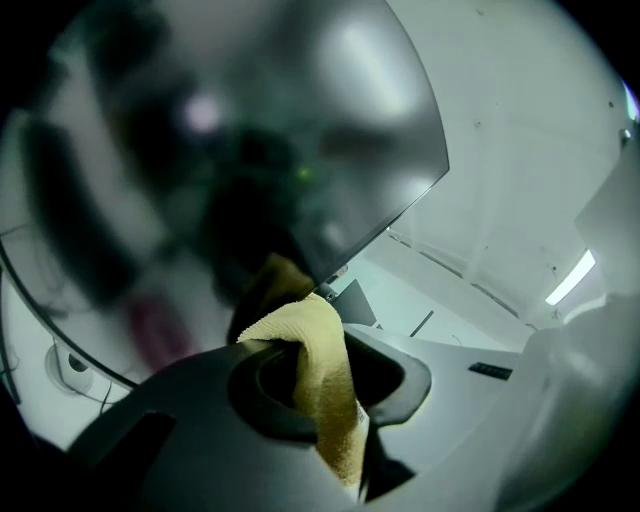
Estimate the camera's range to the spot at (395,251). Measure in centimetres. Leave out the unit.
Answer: 381.0
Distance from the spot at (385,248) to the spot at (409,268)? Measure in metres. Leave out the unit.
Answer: 0.903
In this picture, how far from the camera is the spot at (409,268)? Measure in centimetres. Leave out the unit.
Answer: 333.1
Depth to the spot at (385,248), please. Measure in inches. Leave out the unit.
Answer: 157.4
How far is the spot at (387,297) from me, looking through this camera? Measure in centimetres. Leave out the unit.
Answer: 307.6
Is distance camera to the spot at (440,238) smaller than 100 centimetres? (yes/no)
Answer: no
